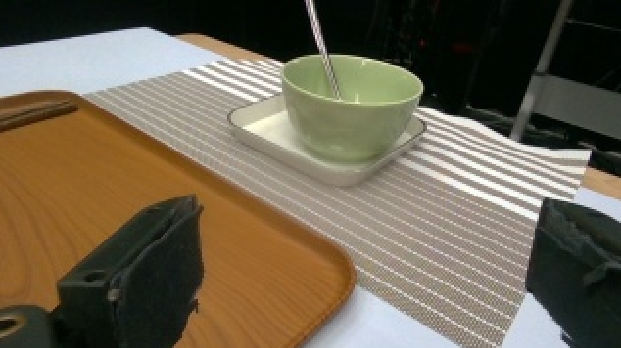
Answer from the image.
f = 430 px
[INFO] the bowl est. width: 4.0 in.
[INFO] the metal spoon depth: 15.6 in.
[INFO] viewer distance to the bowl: 12.9 in.
